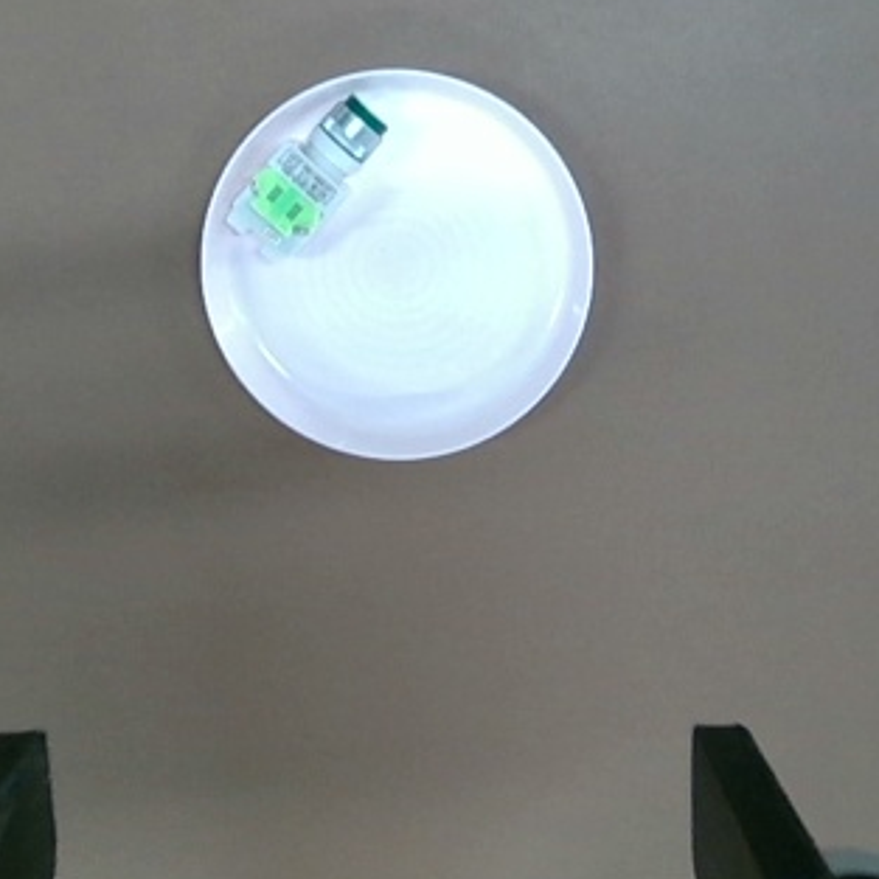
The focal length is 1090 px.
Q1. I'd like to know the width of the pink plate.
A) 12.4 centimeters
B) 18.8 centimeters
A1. B

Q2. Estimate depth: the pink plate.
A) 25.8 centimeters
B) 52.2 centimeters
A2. B

